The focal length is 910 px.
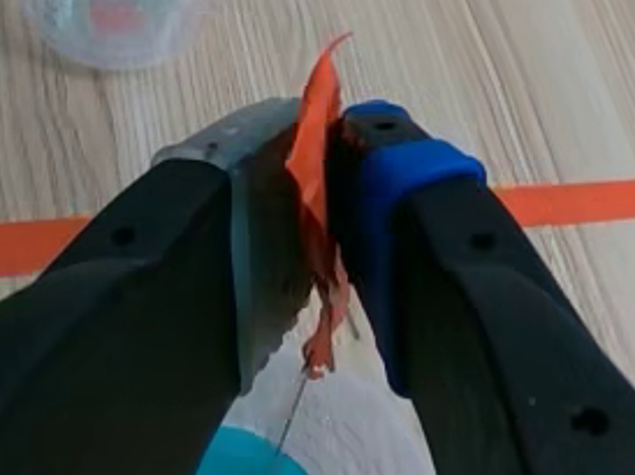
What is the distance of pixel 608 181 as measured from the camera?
1.405 feet

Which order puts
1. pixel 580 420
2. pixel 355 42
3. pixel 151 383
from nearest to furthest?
1. pixel 580 420
2. pixel 151 383
3. pixel 355 42

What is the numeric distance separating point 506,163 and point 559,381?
0.354 m

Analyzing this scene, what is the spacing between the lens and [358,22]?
42.1 centimetres

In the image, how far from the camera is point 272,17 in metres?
0.408

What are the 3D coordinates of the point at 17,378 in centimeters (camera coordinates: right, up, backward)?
(-2.2, -1.0, -7.1)

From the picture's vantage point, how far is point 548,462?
0.063m

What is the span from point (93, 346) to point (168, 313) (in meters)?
0.013

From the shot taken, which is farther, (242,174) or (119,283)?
(242,174)

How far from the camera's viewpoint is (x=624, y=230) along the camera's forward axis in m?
0.419

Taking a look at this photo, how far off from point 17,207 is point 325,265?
0.784 feet

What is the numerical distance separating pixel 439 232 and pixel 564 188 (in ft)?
1.124

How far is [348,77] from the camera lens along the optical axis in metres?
0.407

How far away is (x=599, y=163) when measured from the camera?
1.416 ft

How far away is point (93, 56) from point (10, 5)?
0.154 feet

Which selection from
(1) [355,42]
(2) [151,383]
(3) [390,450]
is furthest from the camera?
(1) [355,42]

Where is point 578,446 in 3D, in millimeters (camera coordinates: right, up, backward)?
(18, -15, -64)

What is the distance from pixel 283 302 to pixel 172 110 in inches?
10.30

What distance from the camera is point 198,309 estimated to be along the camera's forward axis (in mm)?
99

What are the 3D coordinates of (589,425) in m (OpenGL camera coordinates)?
(0.020, -0.014, -0.068)

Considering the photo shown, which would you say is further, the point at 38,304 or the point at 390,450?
the point at 390,450

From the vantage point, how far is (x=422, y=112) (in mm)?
413

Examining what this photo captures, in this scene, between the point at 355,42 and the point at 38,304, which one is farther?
the point at 355,42
